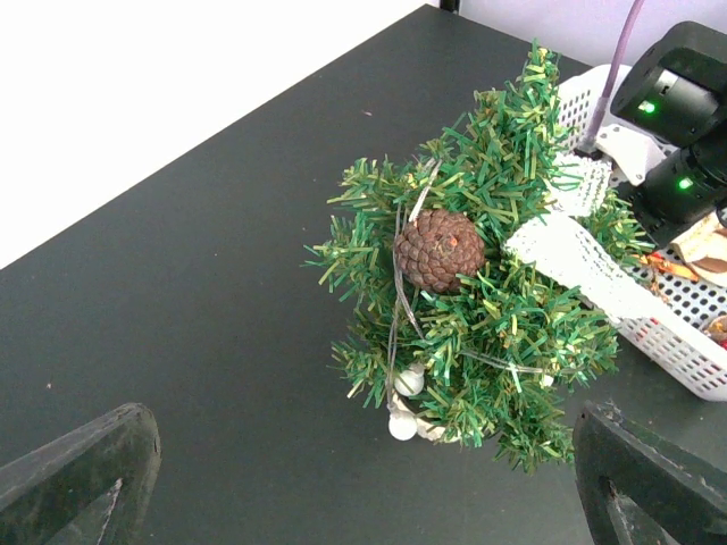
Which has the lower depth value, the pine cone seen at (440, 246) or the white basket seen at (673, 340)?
For the pine cone seen at (440, 246) versus the white basket seen at (673, 340), closer to the camera is the pine cone.

